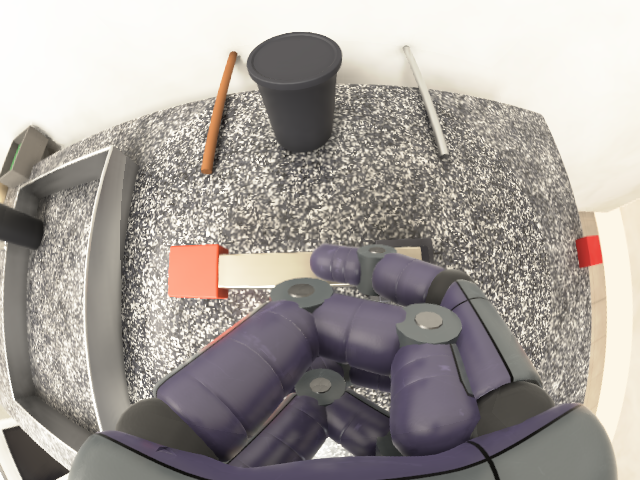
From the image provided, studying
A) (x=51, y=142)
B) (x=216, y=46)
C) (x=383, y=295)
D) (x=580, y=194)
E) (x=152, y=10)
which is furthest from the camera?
(x=580, y=194)

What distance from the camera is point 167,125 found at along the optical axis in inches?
13.46

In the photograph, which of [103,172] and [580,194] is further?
[580,194]

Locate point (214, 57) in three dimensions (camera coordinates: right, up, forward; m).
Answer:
(-0.198, 0.342, 0.363)

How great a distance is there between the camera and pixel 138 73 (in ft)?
1.135

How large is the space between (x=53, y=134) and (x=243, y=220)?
0.757 metres

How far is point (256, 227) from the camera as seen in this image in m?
0.297

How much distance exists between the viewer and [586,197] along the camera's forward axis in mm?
972

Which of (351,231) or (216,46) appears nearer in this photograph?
(351,231)

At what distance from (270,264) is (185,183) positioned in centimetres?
21.4

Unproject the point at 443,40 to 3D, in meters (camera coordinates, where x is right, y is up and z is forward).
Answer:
(0.227, 0.367, 0.327)

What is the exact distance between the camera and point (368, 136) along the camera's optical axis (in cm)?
32.2

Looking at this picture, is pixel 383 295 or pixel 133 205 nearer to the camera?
pixel 383 295

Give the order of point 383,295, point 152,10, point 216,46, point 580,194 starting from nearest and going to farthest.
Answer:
point 383,295 → point 152,10 → point 216,46 → point 580,194

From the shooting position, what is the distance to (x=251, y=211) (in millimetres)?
302

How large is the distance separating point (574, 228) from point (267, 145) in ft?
1.734

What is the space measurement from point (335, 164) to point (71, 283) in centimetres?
48.1

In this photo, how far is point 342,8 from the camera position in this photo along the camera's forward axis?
0.938 feet

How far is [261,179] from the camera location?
311 mm

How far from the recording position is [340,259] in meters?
0.120

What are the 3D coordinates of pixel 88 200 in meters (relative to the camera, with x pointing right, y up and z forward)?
(-0.414, 0.071, 0.318)

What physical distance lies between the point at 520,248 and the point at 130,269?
21.74 inches

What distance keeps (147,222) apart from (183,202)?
0.066 m
